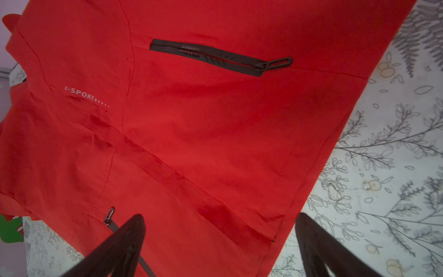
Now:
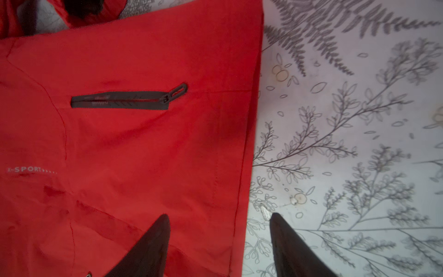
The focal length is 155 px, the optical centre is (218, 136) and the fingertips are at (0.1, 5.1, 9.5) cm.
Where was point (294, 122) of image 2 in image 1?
[388, 115]
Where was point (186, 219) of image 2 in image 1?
[246, 180]
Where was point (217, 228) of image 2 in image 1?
[278, 196]
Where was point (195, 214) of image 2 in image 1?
[258, 177]
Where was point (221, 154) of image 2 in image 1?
[305, 131]
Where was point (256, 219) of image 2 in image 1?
[320, 196]
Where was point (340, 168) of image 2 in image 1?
[425, 165]
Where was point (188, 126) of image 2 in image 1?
[278, 97]
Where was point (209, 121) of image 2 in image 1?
[305, 98]
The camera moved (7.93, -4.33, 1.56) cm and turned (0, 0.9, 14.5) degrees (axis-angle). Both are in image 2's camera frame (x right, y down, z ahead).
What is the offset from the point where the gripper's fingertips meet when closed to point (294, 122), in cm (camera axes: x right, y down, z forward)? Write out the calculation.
Match in image 1: (388, 115)
Lens distortion: small
With the camera's turn undone = (388, 115) rotated by (0, -0.9, -14.5) degrees = (372, 74)
Shift in x = 372 - 294 = 78 px
Pixels from centre = 372 - 218 = 154 px
Depth = (focal length * move right - pixels from centre * move ahead) / shift = (155 * 7.93 - 154 * 1.56) / 78 = (1229.15 - 240.24) / 78 = 988.91 / 78 = 12.7 cm
Right of the camera = (x - centre x) * depth / focal length = (294 - 218) * 12.7 / 155 = 6.2 cm
Down from the camera = (y - centre y) * depth / focal length = (122 - 136) * 12.7 / 155 = -1.1 cm
Offset = (right, down, depth) - fingertips = (6.2, -1.1, 12.7) - (0.1, 5.1, 9.5) = (6.1, -6.2, 3.2) cm
Between the fingers? no
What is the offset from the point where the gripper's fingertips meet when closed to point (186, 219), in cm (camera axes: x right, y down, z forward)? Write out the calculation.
Match in image 1: (246, 180)
Lens distortion: small
With the camera's turn undone = (246, 180) rotated by (0, -0.9, -14.5) degrees = (254, 172)
Shift in x = 254 - 186 = 68 px
Pixels from centre = 254 - 218 = 36 px
Depth = (focal length * move right - pixels from centre * move ahead) / shift = (155 * 7.93 - 36 * 1.56) / 68 = (1229.15 - 56.16) / 68 = 1172.99 / 68 = 17.2 cm
Right of the camera ~ -3.6 cm
Down from the camera ~ 8.6 cm
Offset = (right, down, depth) - fingertips = (-3.6, 8.6, 17.2) - (0.1, 5.1, 9.5) = (-3.7, 3.5, 7.7) cm
Between the fingers? no
